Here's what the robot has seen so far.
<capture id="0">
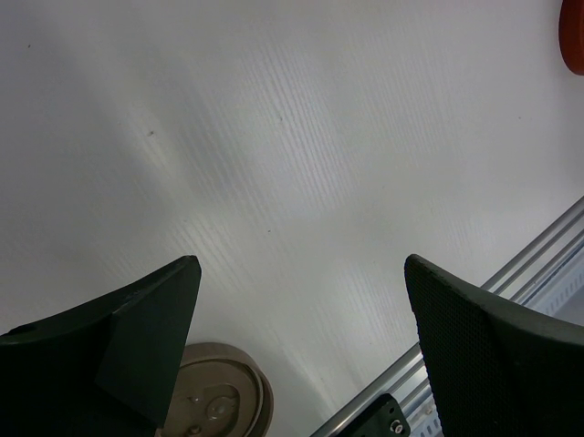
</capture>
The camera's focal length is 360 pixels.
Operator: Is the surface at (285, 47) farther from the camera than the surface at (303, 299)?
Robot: Nope.
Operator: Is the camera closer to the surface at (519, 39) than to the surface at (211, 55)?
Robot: Nope.
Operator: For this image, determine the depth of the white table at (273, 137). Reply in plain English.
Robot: The camera sees the white table at (273, 137) at a depth of 0.250 m.
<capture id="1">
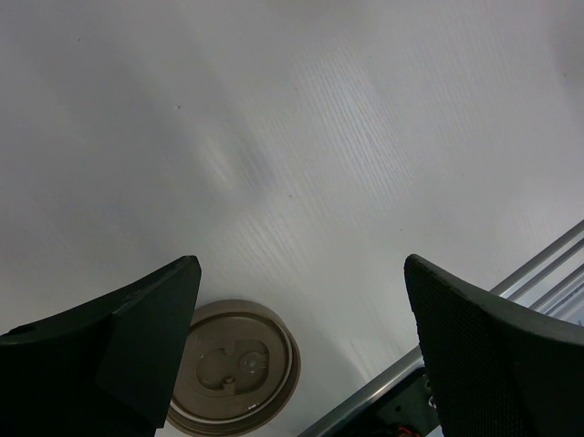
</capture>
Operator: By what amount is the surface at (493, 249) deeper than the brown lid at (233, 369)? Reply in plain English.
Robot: From the viewpoint, the surface at (493, 249) is farther than the brown lid at (233, 369) by approximately 0.061 m.
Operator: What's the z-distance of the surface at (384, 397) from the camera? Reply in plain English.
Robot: The distance from the camera to the surface at (384, 397) is 0.353 m.
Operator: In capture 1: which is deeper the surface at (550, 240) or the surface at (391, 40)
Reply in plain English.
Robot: Comparing the surface at (550, 240) with the surface at (391, 40), the object at greater depth is the surface at (550, 240).
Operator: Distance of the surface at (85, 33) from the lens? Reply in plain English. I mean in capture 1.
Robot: The camera is separated from the surface at (85, 33) by 0.222 m.
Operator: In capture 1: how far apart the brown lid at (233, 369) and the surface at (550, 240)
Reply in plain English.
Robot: Taking depth into account, the brown lid at (233, 369) and the surface at (550, 240) are 0.351 m apart.
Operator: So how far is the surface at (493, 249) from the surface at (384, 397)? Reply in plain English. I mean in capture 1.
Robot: The Euclidean distance from the surface at (493, 249) to the surface at (384, 397) measures 0.184 m.
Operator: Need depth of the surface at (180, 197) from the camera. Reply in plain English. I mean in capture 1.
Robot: The image puts the surface at (180, 197) at a depth of 0.260 m.
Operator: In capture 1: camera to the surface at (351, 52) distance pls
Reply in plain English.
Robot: The camera depth at the surface at (351, 52) is 0.274 m.
